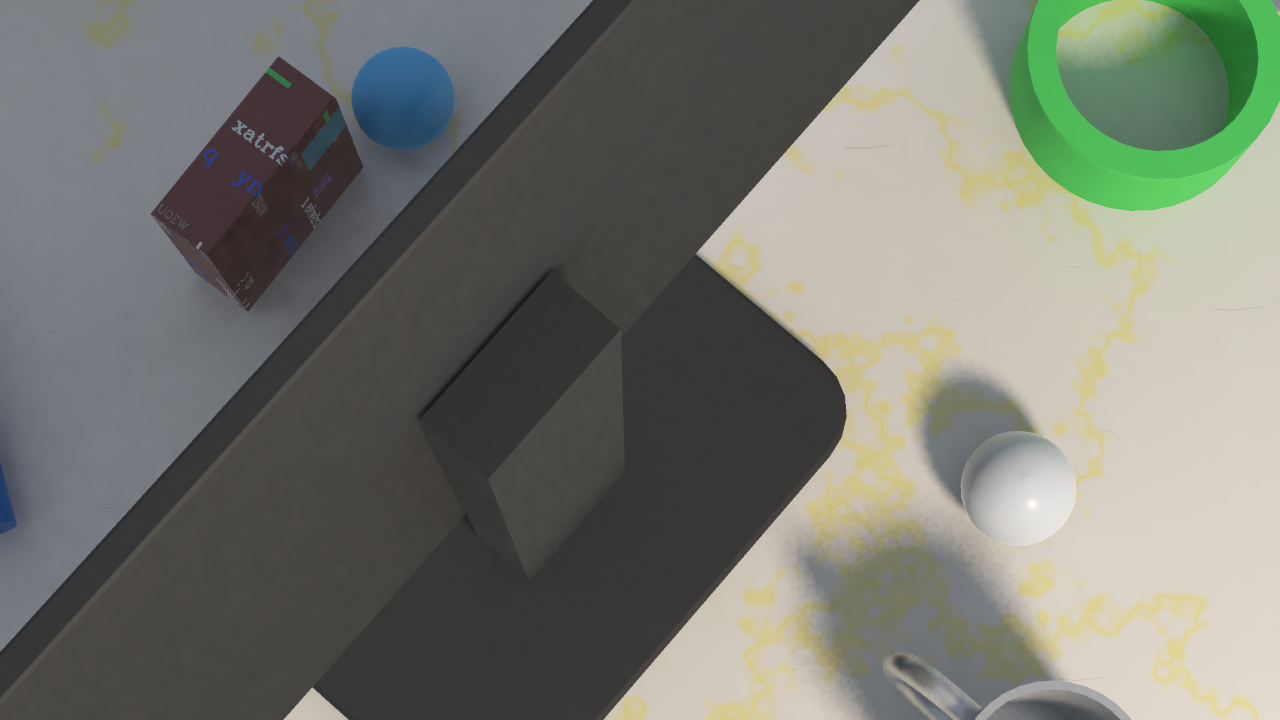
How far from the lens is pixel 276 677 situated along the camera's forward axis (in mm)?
807

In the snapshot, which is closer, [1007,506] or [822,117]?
[1007,506]

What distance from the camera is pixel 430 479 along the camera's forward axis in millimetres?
785

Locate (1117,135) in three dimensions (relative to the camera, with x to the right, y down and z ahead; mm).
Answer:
(188, -88, 999)

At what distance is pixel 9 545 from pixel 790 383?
304mm

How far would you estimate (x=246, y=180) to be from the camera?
89.7cm

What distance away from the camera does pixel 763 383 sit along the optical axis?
3.182 feet

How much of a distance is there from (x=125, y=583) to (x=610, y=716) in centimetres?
42.3

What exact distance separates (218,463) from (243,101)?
37.5cm

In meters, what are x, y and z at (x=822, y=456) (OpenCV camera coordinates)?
(0.069, 0.037, 0.965)

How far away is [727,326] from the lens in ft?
3.196

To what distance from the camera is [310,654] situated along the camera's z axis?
831mm

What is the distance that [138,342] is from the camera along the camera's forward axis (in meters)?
0.983

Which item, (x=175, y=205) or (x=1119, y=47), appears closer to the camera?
(x=175, y=205)

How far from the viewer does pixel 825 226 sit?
99.2 centimetres

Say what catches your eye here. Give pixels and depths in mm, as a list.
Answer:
- ball [403, 98]: 961 mm
- box [261, 184]: 897 mm

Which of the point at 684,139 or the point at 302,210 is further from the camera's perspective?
the point at 302,210

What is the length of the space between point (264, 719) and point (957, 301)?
318 mm
